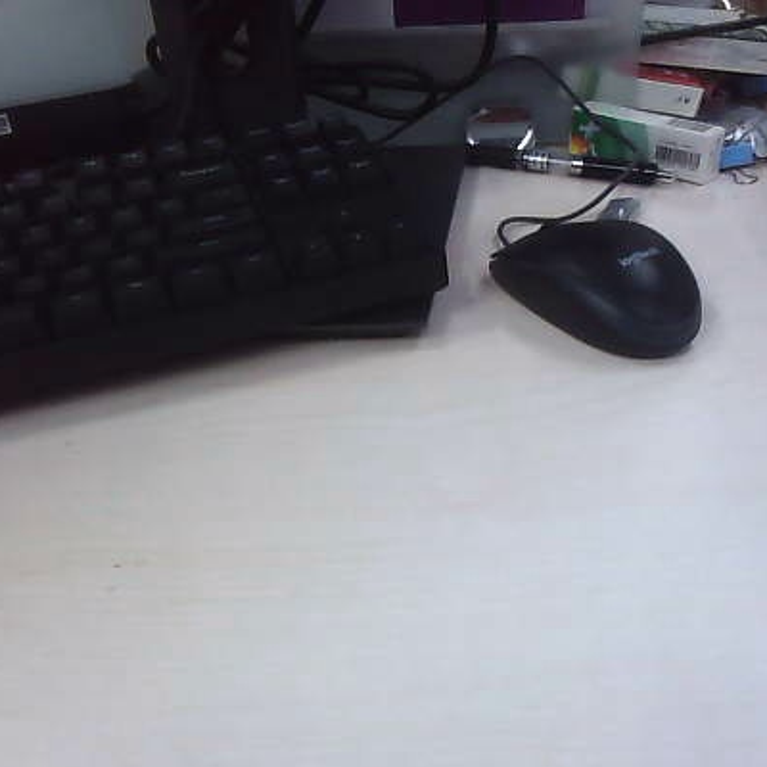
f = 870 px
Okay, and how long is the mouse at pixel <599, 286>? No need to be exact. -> 0.09 meters
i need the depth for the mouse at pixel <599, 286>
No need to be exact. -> 0.36 meters
